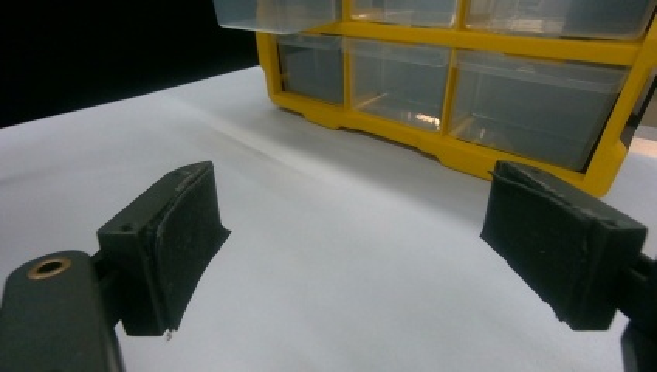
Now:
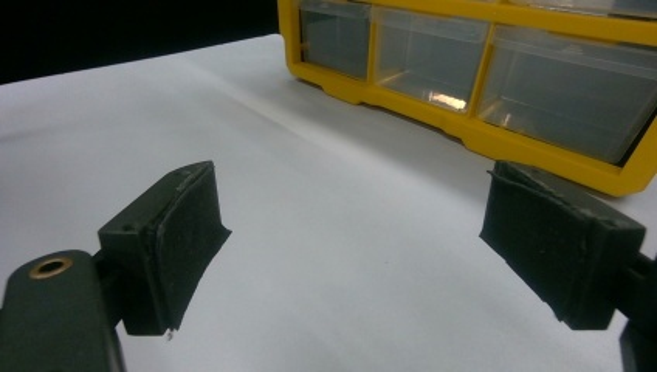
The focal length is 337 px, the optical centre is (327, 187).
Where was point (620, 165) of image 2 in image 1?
[583, 171]
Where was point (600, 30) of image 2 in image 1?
[548, 50]
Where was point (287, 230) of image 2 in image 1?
[273, 255]
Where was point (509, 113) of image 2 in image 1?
[483, 129]
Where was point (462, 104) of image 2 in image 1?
[436, 123]
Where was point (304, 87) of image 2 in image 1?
[286, 115]
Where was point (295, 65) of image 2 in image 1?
[276, 95]
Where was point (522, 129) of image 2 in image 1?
[493, 143]
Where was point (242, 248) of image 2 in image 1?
[229, 276]
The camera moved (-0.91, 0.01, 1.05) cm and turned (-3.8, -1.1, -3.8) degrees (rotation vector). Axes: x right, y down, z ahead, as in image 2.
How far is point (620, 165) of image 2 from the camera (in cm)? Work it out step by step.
Same point in image 1: (583, 171)
Lens distortion: small
With the camera's turn undone = (583, 171) rotated by (3.8, 1.1, 3.8) degrees = (596, 166)
Disparity in x = 596 - 620 = -24 px
Pixels from centre = 596 - 327 = 269 px
Depth = (focal length * move right - pixels from centre * move ahead) / disparity = (337 * (-0.91) - 269 * 1.05) / (-24) = (-306.67 - 282.45) / (-24) = -589.12 / (-24) = 24.5 cm
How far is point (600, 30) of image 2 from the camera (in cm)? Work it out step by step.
Same point in image 1: (548, 50)
Lens distortion: small
With the camera's turn undone = (548, 50) rotated by (3.8, 1.1, 3.8) degrees = (574, 37)
Disparity in x = 574 - 600 = -26 px
Pixels from centre = 574 - 327 = 247 px
Depth = (focal length * move right - pixels from centre * move ahead) / disparity = (337 * (-0.91) - 247 * 1.05) / (-26) = (-306.67 - 259.35) / (-26) = -566.02 / (-26) = 21.8 cm
